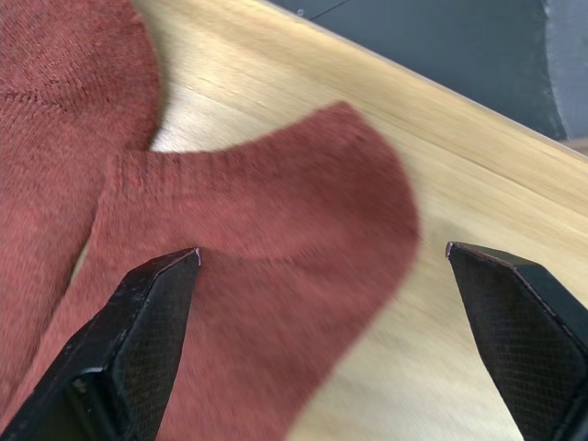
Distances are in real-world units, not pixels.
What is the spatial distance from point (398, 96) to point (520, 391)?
0.270 ft

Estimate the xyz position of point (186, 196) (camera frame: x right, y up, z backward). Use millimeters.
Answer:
(-30, 6, -101)

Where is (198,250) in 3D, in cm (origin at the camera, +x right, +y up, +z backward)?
(-2.7, -0.9, -10.2)

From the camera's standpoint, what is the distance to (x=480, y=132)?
0.376ft

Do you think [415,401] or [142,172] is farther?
[415,401]

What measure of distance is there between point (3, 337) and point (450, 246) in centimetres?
12.5

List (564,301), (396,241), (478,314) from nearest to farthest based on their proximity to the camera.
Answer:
(564,301) → (478,314) → (396,241)

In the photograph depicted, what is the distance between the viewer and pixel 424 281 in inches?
4.54

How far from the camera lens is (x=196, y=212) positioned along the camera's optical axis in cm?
10.2

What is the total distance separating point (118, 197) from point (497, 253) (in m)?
0.100

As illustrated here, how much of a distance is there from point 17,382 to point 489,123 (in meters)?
0.160

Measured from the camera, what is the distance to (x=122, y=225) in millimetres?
99

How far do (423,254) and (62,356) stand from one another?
0.319 feet

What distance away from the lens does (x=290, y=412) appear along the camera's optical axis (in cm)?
11.4

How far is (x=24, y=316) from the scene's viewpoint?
0.317ft

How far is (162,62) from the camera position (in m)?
0.100

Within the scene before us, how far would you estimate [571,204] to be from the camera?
0.122 metres

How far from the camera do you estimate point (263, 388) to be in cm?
11.0

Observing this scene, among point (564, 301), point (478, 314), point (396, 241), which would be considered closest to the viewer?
point (564, 301)

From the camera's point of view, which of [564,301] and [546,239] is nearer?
[564,301]

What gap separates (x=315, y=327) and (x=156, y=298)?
0.175ft

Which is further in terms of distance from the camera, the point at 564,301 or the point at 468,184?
the point at 468,184

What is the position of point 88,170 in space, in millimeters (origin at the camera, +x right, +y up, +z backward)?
(-56, 13, -96)
